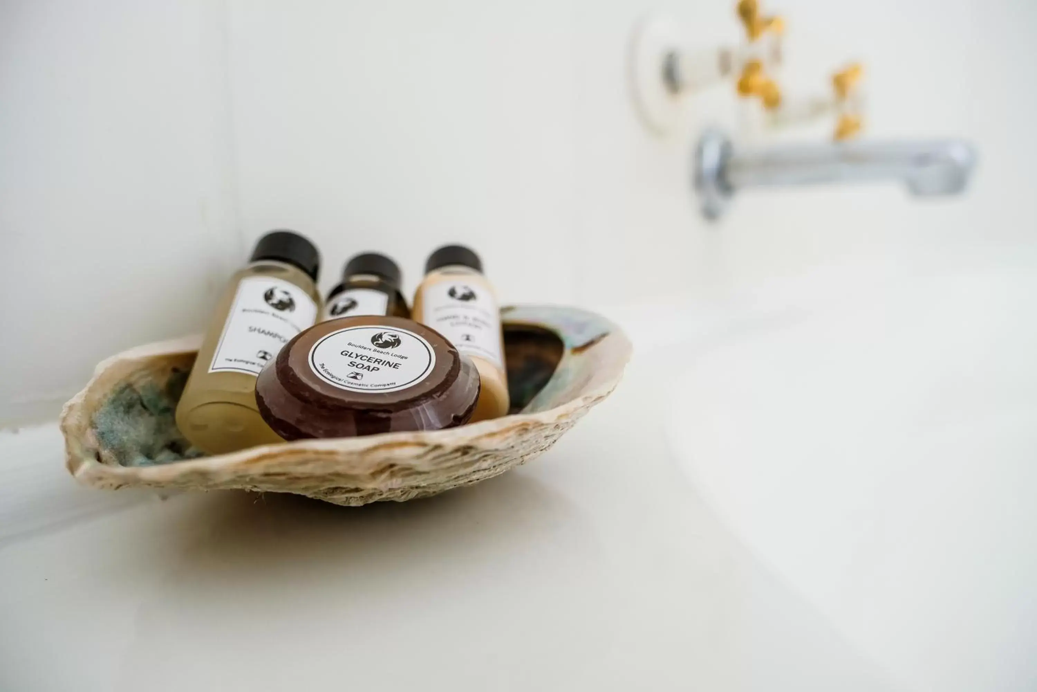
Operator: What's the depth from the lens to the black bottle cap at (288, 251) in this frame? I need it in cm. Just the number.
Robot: 27.6
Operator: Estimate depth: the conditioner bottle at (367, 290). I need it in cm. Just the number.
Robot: 27.8
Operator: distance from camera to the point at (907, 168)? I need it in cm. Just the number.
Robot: 43.1
